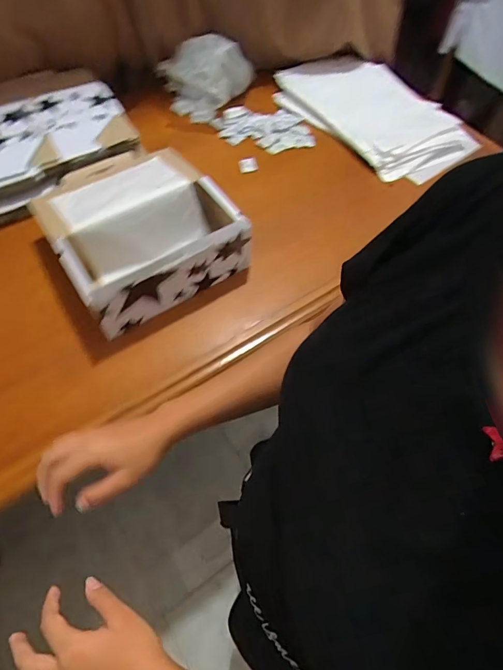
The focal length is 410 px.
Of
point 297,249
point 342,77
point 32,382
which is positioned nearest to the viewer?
point 32,382

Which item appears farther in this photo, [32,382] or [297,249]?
[297,249]

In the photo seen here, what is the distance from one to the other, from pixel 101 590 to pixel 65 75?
3.672 feet

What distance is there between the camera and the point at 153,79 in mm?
1080

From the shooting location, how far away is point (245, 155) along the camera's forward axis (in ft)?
3.022

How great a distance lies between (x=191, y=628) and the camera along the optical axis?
1.144m

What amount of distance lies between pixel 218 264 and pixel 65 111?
489 millimetres

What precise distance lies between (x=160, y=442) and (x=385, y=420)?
0.260 m

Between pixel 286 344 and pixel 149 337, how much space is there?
299 mm

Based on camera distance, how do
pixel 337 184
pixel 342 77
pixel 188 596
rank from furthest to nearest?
pixel 188 596
pixel 342 77
pixel 337 184

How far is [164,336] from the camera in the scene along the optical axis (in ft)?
2.238

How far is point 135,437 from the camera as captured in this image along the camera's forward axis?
419mm

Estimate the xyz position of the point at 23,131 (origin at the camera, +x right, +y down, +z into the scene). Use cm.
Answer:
(-45.5, -40.5, 81.6)

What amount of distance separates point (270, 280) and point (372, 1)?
788 millimetres

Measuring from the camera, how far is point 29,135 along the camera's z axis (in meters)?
0.817

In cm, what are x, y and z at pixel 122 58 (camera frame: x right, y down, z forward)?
(-31.4, -67.5, 100.0)

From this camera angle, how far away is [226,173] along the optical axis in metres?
0.879

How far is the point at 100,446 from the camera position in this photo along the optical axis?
406 millimetres

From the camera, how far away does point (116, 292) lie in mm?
601

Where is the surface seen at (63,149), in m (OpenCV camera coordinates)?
(-0.381, -0.376, 0.829)

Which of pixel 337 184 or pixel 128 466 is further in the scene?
pixel 337 184

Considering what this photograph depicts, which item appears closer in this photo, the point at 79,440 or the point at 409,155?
the point at 79,440

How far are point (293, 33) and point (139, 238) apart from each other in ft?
2.205
